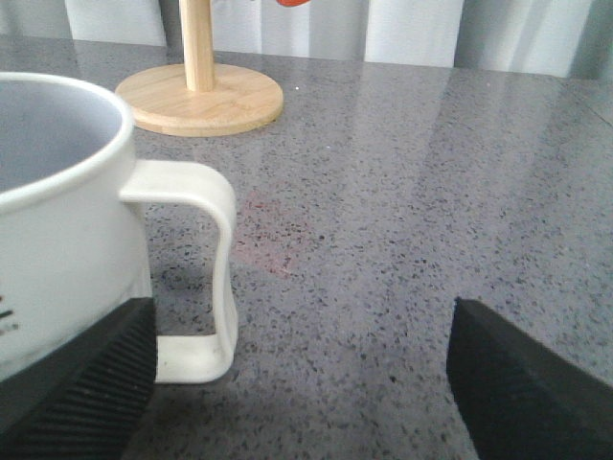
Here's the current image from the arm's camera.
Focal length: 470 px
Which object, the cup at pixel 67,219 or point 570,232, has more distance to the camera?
point 570,232
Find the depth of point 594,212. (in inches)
around 11.1 inches
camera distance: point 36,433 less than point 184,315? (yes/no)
yes
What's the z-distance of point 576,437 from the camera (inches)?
around 2.4 inches
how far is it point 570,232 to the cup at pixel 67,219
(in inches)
around 10.0 inches
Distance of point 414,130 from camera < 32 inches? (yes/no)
yes
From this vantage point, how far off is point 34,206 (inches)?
around 3.7 inches
